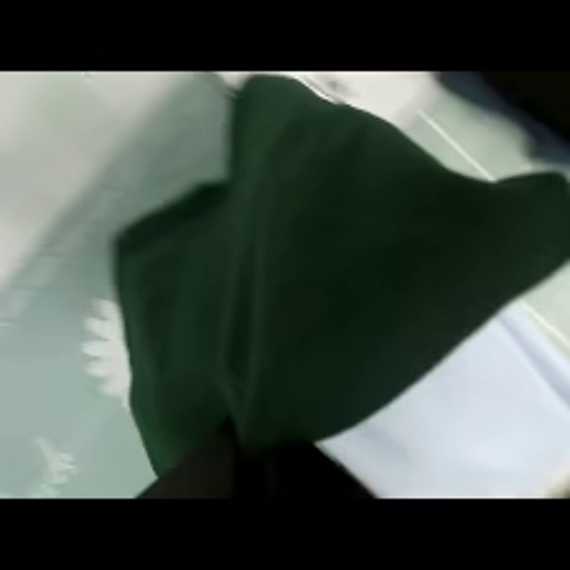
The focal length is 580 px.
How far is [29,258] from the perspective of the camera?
49.5cm

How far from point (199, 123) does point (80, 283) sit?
0.166m

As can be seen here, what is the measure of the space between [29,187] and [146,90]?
0.414 ft

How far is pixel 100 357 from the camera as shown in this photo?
0.501 meters

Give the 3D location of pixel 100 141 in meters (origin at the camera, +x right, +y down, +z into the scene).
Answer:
(-0.119, -0.142, 0.472)

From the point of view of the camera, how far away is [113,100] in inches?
18.29

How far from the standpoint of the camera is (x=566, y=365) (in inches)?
18.77

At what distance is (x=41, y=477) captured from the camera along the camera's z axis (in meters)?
0.528

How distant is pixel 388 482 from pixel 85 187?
360mm

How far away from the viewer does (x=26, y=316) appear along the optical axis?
504 millimetres

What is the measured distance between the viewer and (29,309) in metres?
0.502

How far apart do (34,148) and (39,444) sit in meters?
0.257

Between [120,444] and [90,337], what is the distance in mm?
98

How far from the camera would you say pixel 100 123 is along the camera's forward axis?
0.469 m

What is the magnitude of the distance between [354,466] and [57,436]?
0.264 metres

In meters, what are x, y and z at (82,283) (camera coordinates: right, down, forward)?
(-0.140, -0.028, 0.495)

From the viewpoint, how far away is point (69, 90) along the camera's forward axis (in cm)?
46.7

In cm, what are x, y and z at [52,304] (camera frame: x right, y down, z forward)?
(-16.7, -1.1, 50.0)
